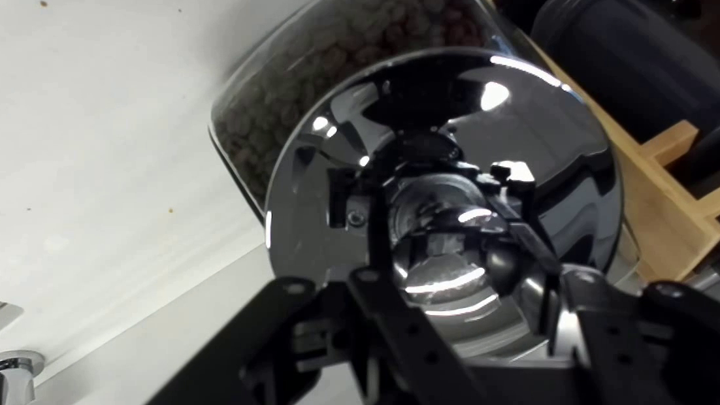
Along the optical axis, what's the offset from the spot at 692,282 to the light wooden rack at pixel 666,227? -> -2.9 inches
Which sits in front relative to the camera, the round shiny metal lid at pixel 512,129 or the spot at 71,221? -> the round shiny metal lid at pixel 512,129
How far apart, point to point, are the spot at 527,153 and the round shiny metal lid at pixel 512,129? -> 0.4 inches
